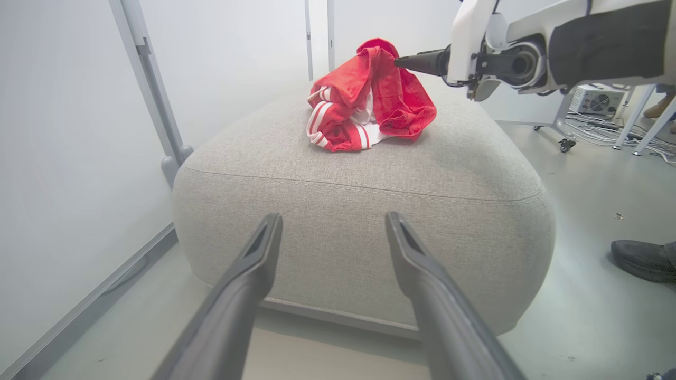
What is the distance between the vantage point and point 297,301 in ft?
1.316

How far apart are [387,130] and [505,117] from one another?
4.253 feet

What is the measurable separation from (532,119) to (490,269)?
1.361 m

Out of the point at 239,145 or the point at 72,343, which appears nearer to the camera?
the point at 239,145

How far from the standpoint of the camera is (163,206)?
65.5cm

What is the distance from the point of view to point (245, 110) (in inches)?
37.96

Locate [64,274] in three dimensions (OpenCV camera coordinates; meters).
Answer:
(-0.494, 0.165, 0.449)

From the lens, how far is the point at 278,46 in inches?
44.68

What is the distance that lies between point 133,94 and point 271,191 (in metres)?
0.455

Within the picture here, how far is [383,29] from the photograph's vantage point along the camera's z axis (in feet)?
4.109

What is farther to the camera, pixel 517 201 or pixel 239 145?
pixel 239 145

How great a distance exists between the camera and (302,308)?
1.356 feet

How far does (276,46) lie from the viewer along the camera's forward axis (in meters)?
1.124

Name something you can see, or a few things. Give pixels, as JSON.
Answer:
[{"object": "dark shoe", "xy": [641, 258]}]

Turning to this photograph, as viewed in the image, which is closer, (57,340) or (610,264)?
(57,340)

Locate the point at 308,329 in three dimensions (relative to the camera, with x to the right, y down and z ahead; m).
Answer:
(-0.054, 0.282, 0.499)

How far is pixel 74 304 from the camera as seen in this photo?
46.8 cm

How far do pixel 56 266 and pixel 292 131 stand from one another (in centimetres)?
48.3
